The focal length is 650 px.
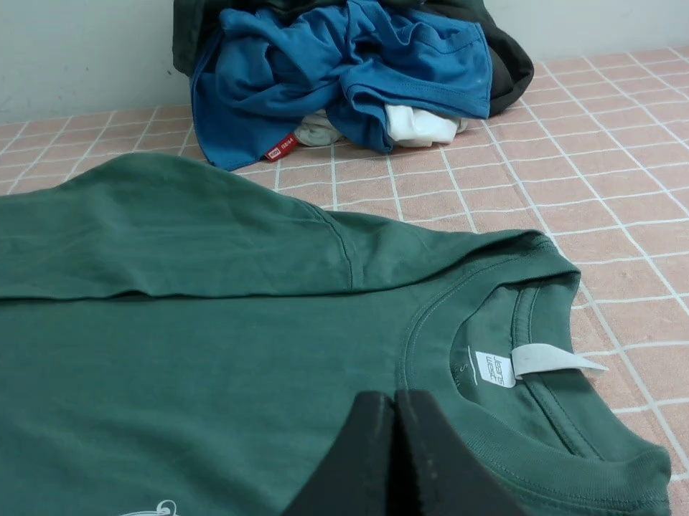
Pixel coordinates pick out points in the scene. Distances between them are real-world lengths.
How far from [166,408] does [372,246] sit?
0.555 ft

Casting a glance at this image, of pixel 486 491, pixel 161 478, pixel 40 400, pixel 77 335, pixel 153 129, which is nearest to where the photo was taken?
pixel 486 491

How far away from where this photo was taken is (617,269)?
15.26 inches

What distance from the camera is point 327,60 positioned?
538mm

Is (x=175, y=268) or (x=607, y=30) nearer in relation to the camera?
(x=175, y=268)

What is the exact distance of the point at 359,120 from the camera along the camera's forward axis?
1.819 ft

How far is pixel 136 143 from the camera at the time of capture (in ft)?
2.147

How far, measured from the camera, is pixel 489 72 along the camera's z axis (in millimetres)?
557

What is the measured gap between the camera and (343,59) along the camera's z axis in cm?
55.2

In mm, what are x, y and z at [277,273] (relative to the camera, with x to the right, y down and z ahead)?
(-43, 10, 424)

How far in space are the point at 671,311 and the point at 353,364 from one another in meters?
0.176

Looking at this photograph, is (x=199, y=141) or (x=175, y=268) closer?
(x=175, y=268)

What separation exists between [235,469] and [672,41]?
669mm

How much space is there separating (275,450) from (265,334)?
8.8 cm

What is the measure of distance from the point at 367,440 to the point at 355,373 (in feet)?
0.820

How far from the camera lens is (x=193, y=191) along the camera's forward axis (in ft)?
1.681

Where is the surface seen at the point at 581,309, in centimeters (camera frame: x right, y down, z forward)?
(13.3, 2.9, 36.0)

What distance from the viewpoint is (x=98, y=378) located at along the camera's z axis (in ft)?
1.190

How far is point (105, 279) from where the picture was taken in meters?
0.436

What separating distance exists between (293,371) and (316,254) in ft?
0.351

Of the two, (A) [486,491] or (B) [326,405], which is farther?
(B) [326,405]

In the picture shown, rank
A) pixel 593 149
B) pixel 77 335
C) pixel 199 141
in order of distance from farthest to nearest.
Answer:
pixel 199 141 → pixel 593 149 → pixel 77 335

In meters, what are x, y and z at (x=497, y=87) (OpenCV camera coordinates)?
(0.136, -0.152, 0.576)
